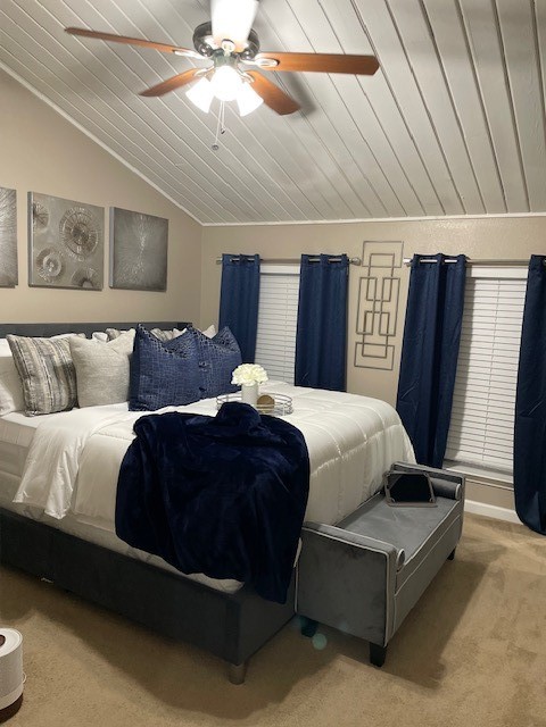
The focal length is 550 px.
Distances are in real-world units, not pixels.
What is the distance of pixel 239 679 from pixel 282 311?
10.8 feet

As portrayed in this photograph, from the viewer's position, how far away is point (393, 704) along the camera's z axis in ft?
7.00

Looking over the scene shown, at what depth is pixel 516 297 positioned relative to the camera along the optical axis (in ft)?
13.0

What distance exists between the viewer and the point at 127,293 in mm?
4473

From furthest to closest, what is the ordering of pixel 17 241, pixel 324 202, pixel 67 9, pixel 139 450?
pixel 324 202 → pixel 17 241 → pixel 67 9 → pixel 139 450

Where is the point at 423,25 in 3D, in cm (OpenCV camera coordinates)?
(68, -152, 245)

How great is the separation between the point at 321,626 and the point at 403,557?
60 centimetres

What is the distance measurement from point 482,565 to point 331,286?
233 cm

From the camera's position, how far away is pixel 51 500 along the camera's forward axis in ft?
8.22

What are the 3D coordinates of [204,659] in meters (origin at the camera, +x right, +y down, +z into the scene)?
(-0.30, 1.28, 2.35)

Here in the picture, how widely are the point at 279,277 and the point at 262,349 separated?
27.2 inches

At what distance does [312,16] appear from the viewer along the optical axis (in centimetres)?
254

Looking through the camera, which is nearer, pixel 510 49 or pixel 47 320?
pixel 510 49

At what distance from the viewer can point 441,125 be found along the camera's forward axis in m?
3.09

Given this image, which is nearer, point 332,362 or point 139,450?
point 139,450

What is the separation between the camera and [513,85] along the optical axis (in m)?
2.66

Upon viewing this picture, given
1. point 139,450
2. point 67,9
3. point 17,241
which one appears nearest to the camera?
point 139,450

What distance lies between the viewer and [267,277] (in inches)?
197

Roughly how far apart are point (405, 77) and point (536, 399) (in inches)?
89.0

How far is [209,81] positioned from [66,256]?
76.4 inches

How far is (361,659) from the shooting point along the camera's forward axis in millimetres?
2402

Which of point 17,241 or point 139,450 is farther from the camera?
point 17,241

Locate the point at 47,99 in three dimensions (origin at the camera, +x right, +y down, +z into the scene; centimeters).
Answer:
(-152, -178, 368)
